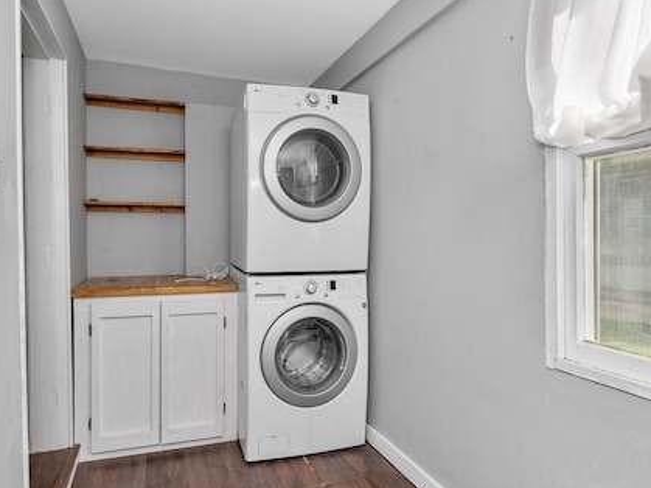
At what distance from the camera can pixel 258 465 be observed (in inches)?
87.7

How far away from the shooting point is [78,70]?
2.41m

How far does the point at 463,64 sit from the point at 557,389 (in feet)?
4.19

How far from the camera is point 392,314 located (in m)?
2.32

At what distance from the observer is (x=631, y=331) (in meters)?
1.28

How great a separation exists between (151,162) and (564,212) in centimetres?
255

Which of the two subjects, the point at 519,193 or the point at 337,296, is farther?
the point at 337,296

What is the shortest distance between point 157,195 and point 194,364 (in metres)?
1.28

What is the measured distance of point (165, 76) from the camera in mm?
2925

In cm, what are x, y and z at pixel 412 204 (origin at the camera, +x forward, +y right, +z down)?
(215, 42, -20)

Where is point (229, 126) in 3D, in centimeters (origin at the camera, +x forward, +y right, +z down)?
(298, -70, -85)

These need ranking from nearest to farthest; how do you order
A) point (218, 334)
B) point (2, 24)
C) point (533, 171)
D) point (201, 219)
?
point (2, 24)
point (533, 171)
point (218, 334)
point (201, 219)

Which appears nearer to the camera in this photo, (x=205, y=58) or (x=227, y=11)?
(x=227, y=11)

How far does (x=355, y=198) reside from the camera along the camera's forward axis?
241 centimetres

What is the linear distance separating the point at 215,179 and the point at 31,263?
1353 mm

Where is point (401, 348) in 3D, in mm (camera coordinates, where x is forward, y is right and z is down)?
(2240, 385, 544)

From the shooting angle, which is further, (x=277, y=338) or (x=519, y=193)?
(x=277, y=338)

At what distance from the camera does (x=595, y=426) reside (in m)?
1.31

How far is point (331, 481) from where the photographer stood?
211cm

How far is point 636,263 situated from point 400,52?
59.1 inches

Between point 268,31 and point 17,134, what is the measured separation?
159 centimetres

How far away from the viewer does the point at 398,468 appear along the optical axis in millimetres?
2233

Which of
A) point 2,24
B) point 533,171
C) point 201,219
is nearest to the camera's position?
point 2,24
